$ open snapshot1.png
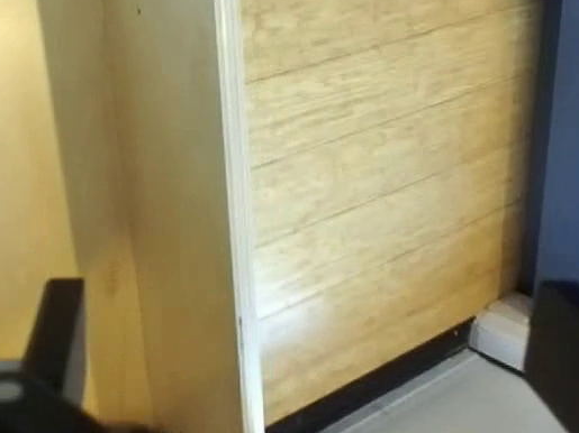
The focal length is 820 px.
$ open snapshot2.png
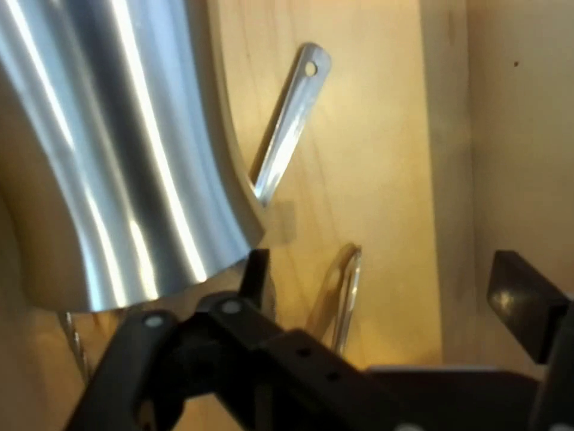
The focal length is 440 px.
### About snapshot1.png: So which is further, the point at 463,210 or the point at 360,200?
The point at 463,210

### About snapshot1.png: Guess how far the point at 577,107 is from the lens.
1.67 m

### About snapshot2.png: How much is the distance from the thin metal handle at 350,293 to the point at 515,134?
0.13 m

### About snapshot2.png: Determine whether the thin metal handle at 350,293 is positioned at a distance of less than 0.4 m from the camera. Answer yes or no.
Yes

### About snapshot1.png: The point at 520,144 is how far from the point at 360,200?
0.46 m

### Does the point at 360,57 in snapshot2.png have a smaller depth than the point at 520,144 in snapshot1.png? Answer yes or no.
Yes

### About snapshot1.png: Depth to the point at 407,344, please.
1.77 m

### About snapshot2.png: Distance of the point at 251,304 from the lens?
0.12 m

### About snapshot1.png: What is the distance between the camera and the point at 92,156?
0.39 m

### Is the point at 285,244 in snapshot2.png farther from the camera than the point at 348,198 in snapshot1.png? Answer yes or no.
No

